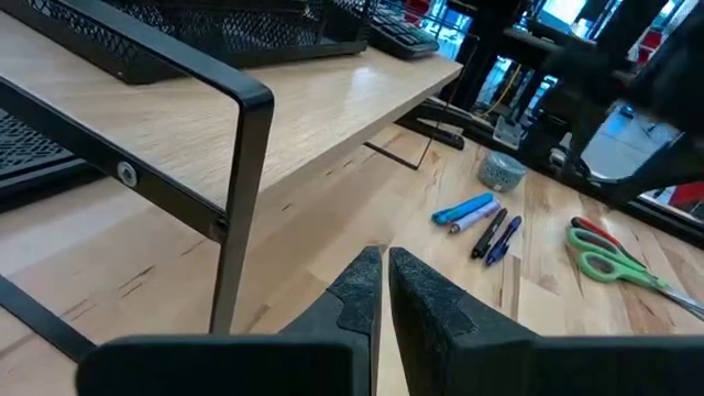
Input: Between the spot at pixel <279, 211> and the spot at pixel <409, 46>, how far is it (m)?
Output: 0.192
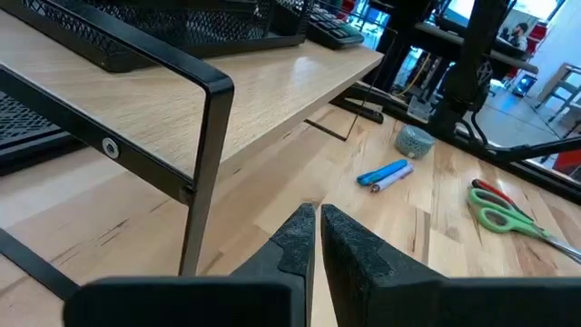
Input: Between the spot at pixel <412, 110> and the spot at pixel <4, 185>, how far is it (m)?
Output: 0.701
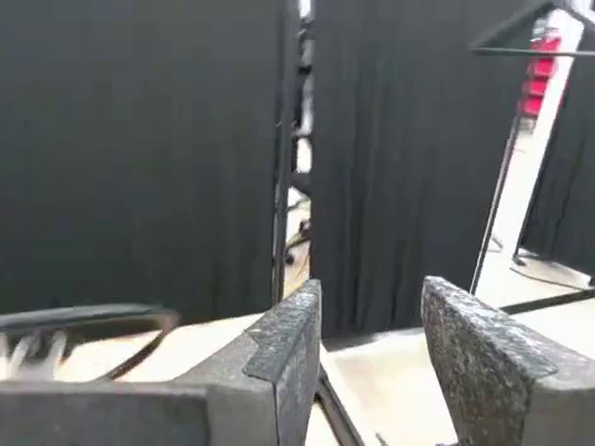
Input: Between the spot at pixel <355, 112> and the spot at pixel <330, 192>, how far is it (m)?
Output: 0.272
